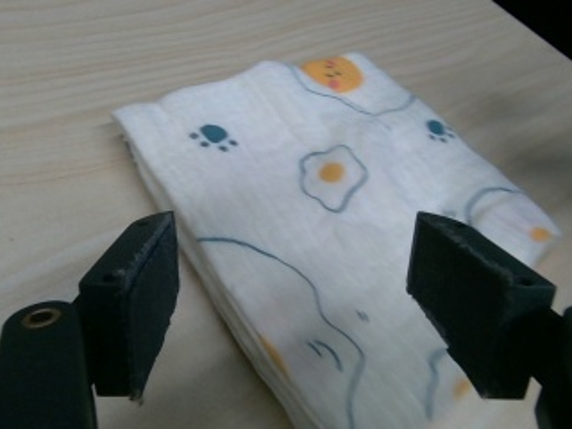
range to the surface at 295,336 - 11.5 centimeters
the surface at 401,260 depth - 14.6 centimeters
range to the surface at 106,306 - 6.4 centimeters
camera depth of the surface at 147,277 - 7.4 centimeters
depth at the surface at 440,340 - 12.4 centimeters
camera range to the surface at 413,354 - 11.9 centimeters
